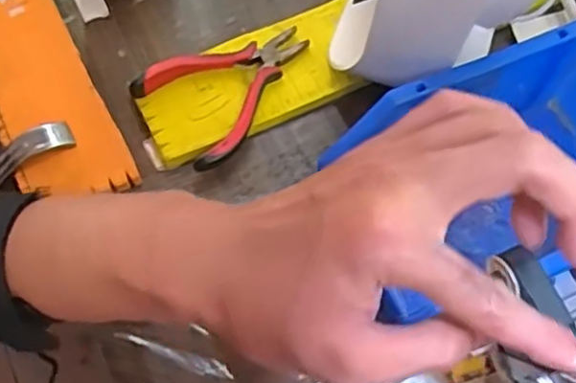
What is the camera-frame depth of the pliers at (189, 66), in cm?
42.7
